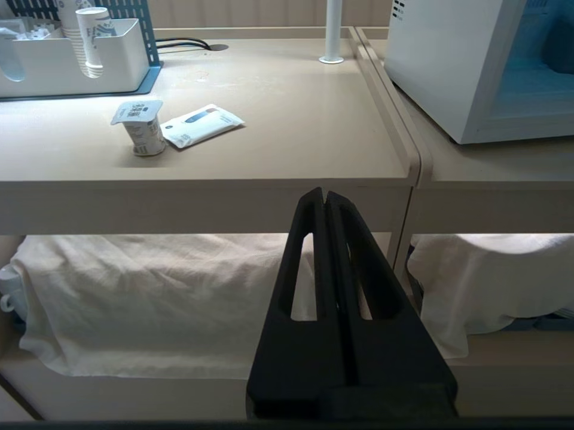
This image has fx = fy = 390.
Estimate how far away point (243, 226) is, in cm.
56.3
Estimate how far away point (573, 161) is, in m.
0.54
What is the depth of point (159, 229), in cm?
57.2
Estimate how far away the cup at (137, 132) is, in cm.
53.6
